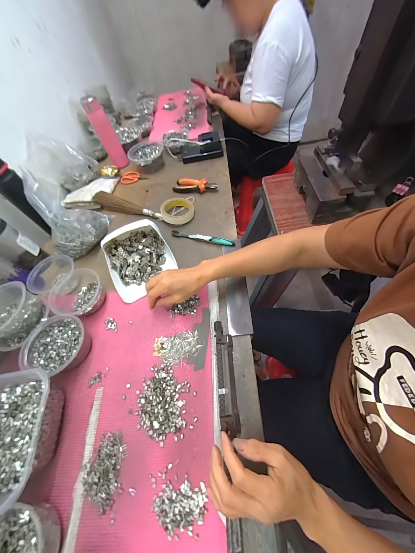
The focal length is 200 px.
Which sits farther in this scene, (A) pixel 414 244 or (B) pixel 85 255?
(B) pixel 85 255

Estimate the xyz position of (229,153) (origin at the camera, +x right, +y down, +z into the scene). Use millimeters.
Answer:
(106, -591, 947)

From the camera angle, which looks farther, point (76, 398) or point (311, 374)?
point (311, 374)

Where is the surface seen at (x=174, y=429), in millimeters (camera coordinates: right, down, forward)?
(-54, 252, 324)

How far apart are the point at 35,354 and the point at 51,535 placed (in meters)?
0.26

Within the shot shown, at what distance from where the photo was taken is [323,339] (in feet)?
1.76

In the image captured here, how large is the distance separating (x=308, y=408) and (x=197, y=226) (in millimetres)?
536

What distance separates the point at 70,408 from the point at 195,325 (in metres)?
0.28

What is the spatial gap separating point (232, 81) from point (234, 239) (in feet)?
2.92

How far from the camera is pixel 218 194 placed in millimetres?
630

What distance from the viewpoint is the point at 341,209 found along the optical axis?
1.681 ft

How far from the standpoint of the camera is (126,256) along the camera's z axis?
0.49 metres

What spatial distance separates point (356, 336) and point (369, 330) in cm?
3.2

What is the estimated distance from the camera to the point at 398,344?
0.24 m

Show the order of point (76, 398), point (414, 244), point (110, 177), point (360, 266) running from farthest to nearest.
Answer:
point (110, 177) > point (76, 398) > point (360, 266) > point (414, 244)

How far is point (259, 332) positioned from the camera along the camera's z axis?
22.51 inches

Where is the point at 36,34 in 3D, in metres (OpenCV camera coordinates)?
(-0.608, -0.860, 0.699)

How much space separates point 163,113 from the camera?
38.31 inches

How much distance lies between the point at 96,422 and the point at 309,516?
33.8 cm

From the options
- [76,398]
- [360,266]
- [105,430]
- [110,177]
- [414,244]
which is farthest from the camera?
[110,177]

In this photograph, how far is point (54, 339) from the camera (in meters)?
0.40

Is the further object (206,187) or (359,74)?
(206,187)

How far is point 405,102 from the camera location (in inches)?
13.82
